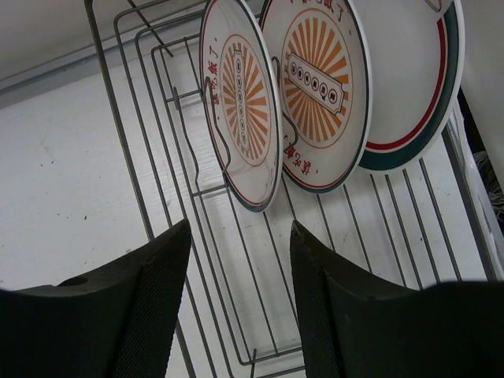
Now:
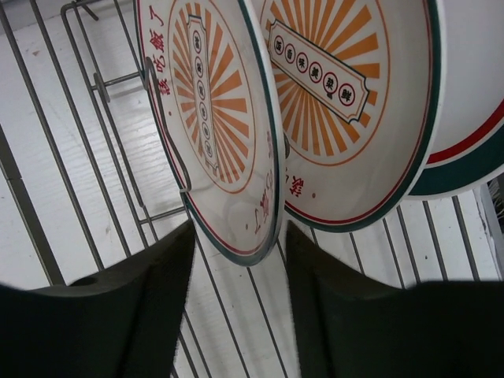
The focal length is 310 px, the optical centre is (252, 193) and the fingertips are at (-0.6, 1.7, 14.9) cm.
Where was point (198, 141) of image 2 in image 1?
[237, 134]
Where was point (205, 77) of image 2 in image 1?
[243, 87]
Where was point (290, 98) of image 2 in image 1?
[301, 103]
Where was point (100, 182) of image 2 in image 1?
[170, 166]
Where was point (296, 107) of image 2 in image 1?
[305, 109]
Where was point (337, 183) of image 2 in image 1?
[330, 159]
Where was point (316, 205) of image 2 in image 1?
[317, 178]
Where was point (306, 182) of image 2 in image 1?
[312, 163]
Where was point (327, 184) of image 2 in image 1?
[325, 161]
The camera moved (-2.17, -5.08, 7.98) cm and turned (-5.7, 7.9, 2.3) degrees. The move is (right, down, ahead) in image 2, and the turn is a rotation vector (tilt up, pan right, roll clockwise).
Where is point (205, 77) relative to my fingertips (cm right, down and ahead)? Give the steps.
In image 1: (243, 87)
Lens distortion: small
Corrected for the turn = (243, 87) rotated by (5.7, -7.9, -2.3) degrees = (193, 51)
Parallax in y = 51 - 77 = -26 px
Pixels from centre = 51 - 193 = -142 px
Depth = (focal length · move down - pixels from centre · move ahead) / parallax = (310 · (-5.08) - (-142) · 7.98) / (-26) = (-1574.8 - (-1133.16)) / (-26) = -441.64 / (-26) = 17.0 cm
Right of the camera = (x - centre x) · depth / focal length = (205 - 252) · 17.0 / 310 = -2.6 cm
Down from the camera = (y - centre y) · depth / focal length = (77 - 193) · 17.0 / 310 = -6.4 cm
Offset = (right, down, depth) - fingertips = (-2.6, -6.4, 17.0) - (-0.6, 1.7, 14.9) = (-2.0, -8.1, 2.1) cm
Would closing now pinch that exact spot? no
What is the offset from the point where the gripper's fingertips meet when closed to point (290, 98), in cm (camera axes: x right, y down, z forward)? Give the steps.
In image 1: (301, 103)
Lens distortion: small
Corrected for the turn = (301, 103) rotated by (5.7, -7.9, -2.3) degrees = (254, 69)
Parallax in x = 254 - 290 = -36 px
Pixels from centre = 254 - 252 = 2 px
Depth = (focal length · move right - pixels from centre · move ahead) / parallax = (310 · (-2.17) - 2 · 7.98) / (-36) = (-672.7 - 15.96) / (-36) = -688.66 / (-36) = 19.1 cm
Right of the camera = (x - centre x) · depth / focal length = (290 - 252) · 19.1 / 310 = 2.3 cm
Down from the camera = (y - centre y) · depth / focal length = (98 - 193) · 19.1 / 310 = -5.9 cm
Offset = (right, down, depth) - fingertips = (2.3, -5.9, 19.1) - (-0.6, 1.7, 14.9) = (2.9, -7.6, 4.2) cm
Would closing now pinch that exact spot? no
